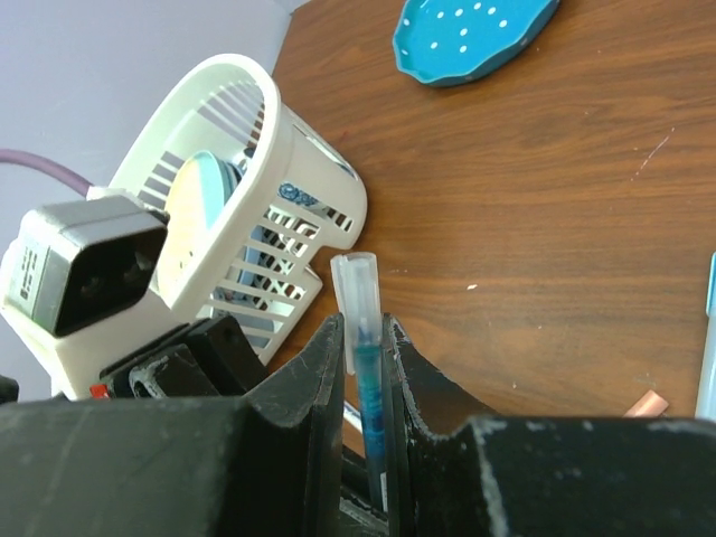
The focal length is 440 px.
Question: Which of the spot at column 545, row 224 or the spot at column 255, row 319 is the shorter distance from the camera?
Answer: spot at column 545, row 224

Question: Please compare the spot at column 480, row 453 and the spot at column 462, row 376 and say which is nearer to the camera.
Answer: spot at column 480, row 453

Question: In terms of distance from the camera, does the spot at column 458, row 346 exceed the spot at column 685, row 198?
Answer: yes

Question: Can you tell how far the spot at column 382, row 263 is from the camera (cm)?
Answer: 44.4

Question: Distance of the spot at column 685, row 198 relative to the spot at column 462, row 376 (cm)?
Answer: 19.8

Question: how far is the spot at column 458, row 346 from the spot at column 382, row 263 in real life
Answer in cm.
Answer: 12.3

